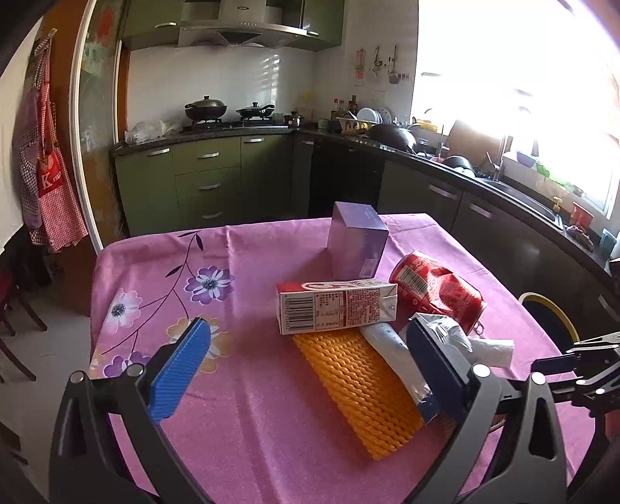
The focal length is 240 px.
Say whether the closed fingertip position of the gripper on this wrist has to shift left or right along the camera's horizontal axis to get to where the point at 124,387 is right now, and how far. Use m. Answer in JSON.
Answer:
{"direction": "left", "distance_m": 0.061}

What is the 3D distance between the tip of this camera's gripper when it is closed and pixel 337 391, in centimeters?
8.0

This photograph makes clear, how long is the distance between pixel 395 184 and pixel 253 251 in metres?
0.836

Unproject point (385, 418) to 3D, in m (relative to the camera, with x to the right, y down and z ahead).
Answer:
(0.057, 0.121, 0.138)

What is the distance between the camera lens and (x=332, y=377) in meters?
0.170

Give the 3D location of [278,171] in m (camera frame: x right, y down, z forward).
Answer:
(-0.219, -0.612, 1.675)

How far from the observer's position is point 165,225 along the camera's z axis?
1437 millimetres

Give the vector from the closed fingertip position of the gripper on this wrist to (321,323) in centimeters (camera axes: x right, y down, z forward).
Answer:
(1.2, 2.5, 7.0)

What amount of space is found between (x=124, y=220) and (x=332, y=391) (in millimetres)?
1730

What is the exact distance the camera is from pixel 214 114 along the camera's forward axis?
140.9cm

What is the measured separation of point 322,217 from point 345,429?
141.3cm

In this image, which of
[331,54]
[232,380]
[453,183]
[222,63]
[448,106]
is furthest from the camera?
[331,54]

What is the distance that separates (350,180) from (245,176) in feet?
2.532

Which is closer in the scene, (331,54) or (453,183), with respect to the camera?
(453,183)

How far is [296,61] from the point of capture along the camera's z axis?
5.498 ft

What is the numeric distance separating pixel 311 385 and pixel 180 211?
159.5cm

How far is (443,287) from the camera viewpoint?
0.217 metres

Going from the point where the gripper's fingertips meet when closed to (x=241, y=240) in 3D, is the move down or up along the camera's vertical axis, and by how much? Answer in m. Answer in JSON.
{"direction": "up", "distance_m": 0.055}

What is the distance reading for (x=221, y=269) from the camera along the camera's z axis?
0.972ft

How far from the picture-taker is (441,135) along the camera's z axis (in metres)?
1.088

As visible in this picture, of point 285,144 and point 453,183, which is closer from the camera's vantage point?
point 453,183

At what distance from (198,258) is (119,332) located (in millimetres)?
150

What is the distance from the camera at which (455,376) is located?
64mm

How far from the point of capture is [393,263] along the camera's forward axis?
0.339 m

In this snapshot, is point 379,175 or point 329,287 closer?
point 329,287

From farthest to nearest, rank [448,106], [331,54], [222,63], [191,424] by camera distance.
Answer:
[331,54]
[222,63]
[448,106]
[191,424]

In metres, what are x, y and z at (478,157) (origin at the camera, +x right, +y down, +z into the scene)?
(0.884, -0.504, 0.924)
